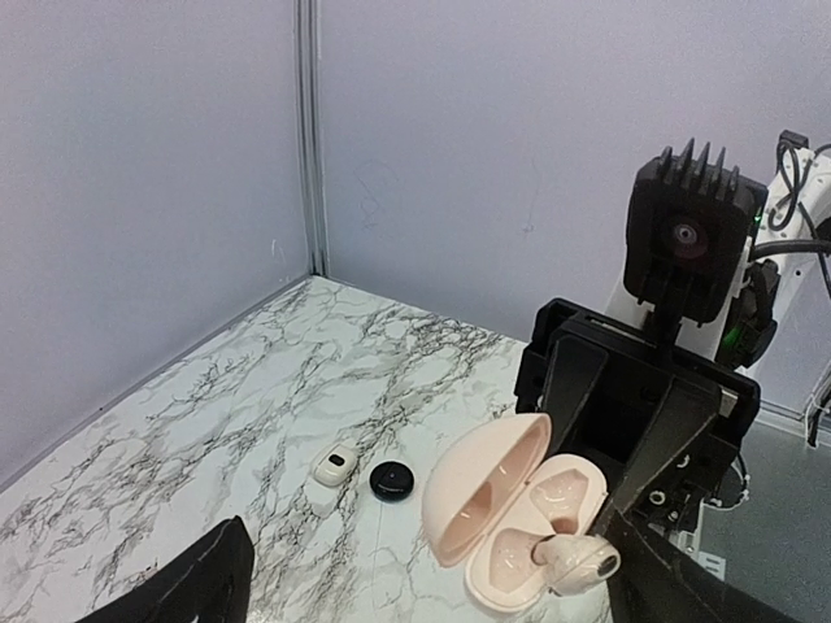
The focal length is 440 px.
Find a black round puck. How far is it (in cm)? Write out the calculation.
Pixel: (392, 480)
Edge pixels: (369, 481), (413, 481)
Span in pixels = 413 - 369 = 44 px
Real span ~ 5.0 cm
Depth = focal length * real span / span in pixels = 440 * 5.0 / 44 = 50.0 cm
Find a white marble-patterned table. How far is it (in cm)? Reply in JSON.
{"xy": [195, 430], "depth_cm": 53.3}
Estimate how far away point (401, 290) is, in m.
0.89
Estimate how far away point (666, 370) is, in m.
0.14
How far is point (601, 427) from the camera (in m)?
0.17
